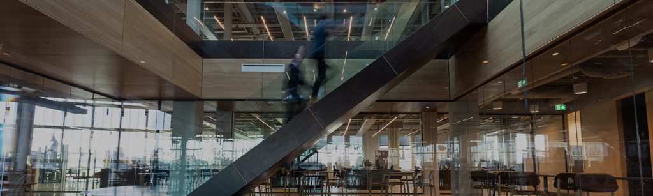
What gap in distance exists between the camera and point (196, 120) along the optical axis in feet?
33.1

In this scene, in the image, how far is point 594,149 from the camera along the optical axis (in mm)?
4340

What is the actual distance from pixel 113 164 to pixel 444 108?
300 inches

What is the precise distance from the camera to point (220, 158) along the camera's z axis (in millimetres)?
7836

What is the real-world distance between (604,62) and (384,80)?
3.46 meters

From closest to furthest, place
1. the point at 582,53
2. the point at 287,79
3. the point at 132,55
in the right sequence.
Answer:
1. the point at 582,53
2. the point at 132,55
3. the point at 287,79

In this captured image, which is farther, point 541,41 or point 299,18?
point 299,18

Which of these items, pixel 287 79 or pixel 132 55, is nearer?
pixel 132 55

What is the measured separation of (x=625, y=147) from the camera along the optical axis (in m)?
3.93

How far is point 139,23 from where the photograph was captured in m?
6.78

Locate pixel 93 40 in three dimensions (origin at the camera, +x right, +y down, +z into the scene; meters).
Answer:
(-2.90, -0.71, 5.47)

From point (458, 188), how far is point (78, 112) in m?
8.00

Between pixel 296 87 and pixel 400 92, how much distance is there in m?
3.28

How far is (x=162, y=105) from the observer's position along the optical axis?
10258 mm

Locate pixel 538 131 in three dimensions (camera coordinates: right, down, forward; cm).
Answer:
(265, 42, 550)

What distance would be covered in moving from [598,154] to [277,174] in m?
8.28

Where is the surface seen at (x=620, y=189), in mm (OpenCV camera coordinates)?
(2667, 828, 3994)

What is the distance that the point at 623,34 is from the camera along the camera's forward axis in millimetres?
4023

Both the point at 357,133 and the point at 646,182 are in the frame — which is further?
the point at 357,133

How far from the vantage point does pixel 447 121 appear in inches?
414

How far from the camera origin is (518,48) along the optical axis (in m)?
6.04

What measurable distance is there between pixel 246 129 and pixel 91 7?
3.27 meters

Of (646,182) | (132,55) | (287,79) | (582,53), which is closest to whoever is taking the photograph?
(646,182)
